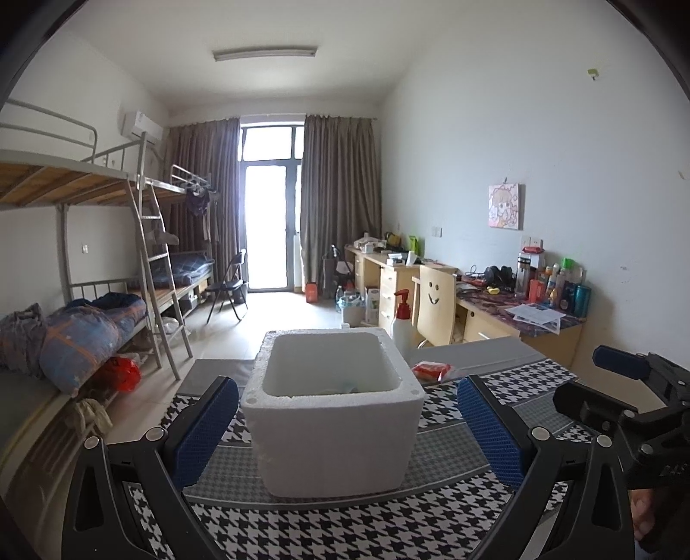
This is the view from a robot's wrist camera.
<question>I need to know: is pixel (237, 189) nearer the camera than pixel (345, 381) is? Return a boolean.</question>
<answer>False</answer>
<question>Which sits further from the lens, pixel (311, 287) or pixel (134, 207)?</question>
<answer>Pixel (311, 287)</answer>
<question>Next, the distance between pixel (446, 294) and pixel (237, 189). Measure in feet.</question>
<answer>10.8 feet</answer>
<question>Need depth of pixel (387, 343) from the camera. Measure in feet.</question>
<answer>1.1 feet</answer>
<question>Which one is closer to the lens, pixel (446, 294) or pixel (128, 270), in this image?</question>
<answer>Pixel (446, 294)</answer>
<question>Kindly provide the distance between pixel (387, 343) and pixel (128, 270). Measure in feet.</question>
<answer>11.3 feet</answer>
